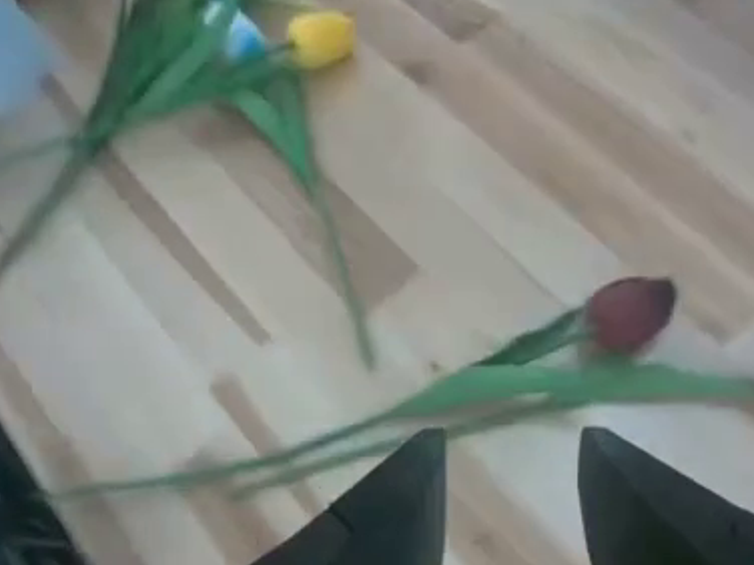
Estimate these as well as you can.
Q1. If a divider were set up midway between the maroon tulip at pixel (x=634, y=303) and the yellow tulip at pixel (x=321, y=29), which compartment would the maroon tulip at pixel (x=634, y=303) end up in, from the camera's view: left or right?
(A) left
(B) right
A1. (B) right

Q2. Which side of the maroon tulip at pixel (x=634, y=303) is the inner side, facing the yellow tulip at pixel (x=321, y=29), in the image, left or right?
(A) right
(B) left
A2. (B) left

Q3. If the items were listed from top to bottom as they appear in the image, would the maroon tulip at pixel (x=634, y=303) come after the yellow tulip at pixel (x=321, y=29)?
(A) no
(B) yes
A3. (B) yes

